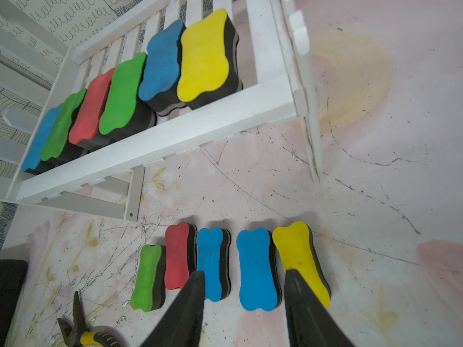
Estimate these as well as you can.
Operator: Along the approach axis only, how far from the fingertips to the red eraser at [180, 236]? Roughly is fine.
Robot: 12 centimeters
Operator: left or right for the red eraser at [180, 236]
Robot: left
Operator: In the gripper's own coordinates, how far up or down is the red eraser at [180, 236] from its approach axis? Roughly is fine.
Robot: 9 centimeters down
